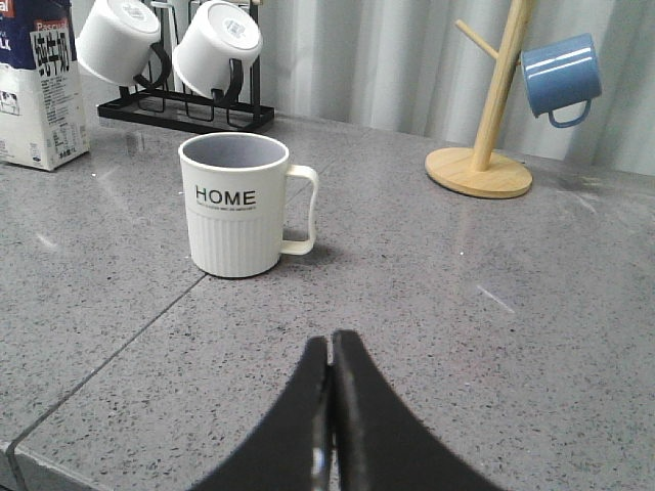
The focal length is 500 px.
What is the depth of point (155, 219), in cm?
48.0
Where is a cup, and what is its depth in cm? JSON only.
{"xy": [235, 173], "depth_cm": 35.1}
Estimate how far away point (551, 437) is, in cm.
29.2
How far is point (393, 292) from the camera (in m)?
0.404
